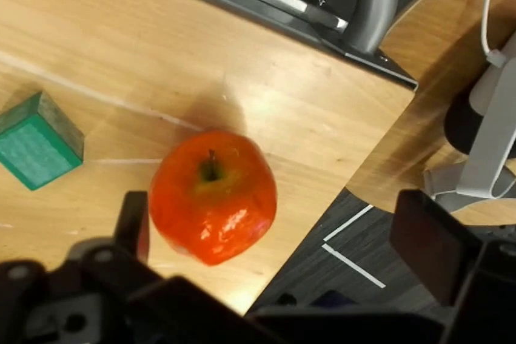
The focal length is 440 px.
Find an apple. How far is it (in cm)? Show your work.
Location: (212, 198)
Edges: (162, 235), (264, 158)
Size in the image = sqrt((264 - 162)**2 + (235 - 158)**2) = 128 px
Physical size ~ 7.4 cm
Depth = focal length * physical size / size in the image = 440 * 7.4 / 128 = 25.4 cm
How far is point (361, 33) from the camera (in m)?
0.286
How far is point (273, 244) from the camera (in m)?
0.373
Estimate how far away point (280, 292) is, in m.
2.052
